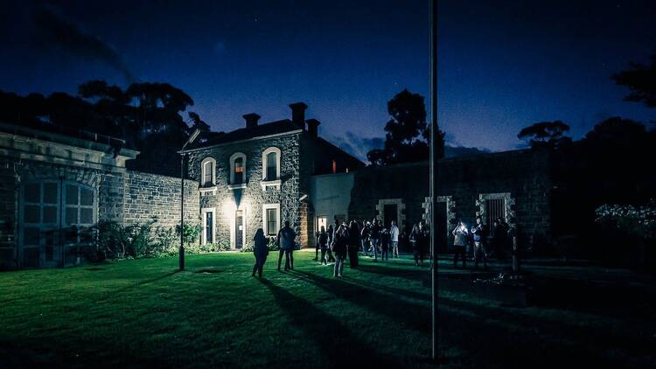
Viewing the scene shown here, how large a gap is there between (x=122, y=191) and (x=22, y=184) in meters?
4.62

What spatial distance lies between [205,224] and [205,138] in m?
17.0

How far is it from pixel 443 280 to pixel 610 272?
6349 mm

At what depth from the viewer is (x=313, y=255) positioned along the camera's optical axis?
764 inches

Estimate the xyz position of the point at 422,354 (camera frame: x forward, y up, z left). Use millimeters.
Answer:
(4918, -2238, -1237)

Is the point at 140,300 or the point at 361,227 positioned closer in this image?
the point at 140,300

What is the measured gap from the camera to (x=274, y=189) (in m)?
24.7

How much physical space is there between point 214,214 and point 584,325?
23944 mm

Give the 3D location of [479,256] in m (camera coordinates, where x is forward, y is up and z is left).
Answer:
(13.74, -2.65, -5.58)

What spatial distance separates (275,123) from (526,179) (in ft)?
55.1

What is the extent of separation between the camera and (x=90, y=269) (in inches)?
590

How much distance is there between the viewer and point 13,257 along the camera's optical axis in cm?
1489

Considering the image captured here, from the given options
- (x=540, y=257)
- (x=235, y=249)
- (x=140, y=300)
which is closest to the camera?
(x=140, y=300)

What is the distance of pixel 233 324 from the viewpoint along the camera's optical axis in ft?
21.3

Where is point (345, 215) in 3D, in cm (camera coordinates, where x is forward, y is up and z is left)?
(2295, -191, -110)

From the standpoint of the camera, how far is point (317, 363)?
4.66m

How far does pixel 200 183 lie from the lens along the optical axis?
27.7m

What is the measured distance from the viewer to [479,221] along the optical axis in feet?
43.4

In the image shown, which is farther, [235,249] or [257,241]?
[235,249]

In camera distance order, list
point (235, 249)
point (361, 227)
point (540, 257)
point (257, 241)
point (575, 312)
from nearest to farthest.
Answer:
point (575, 312), point (257, 241), point (540, 257), point (361, 227), point (235, 249)

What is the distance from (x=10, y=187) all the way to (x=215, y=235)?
12981mm

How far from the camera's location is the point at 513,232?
14.3 m
